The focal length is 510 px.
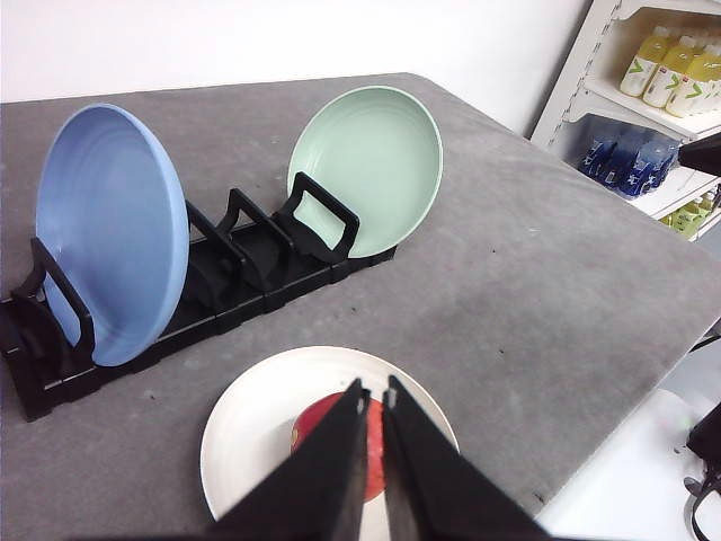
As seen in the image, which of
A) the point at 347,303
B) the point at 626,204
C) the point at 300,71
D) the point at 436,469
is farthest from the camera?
the point at 300,71

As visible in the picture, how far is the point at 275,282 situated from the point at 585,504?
13.81 inches

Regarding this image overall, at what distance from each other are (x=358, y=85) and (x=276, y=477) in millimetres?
1123

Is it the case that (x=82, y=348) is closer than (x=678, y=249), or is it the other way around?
(x=82, y=348)

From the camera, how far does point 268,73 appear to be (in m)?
1.046

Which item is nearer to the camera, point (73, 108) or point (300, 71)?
point (73, 108)

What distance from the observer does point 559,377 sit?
21.74 inches

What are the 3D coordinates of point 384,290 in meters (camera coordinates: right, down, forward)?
(0.011, 0.024, 0.590)

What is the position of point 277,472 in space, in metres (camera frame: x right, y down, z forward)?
(-0.016, 0.033, 0.082)

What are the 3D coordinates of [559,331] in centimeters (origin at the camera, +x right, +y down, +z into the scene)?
(21.9, 7.4, 61.0)

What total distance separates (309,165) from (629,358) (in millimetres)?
444

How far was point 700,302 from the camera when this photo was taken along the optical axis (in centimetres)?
73.6

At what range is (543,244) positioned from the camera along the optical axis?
75.3 centimetres

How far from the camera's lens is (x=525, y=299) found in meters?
0.641

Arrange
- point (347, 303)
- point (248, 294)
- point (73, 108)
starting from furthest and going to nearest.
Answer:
point (73, 108)
point (347, 303)
point (248, 294)

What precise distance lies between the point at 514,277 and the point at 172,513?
475 mm

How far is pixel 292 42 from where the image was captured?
3.445ft

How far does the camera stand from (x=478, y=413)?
489mm

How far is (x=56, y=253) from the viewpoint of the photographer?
44.7 cm

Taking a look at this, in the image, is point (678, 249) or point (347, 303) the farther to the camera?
point (678, 249)

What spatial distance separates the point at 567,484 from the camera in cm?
45.6

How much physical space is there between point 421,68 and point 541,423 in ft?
3.934

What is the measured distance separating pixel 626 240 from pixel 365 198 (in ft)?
1.536
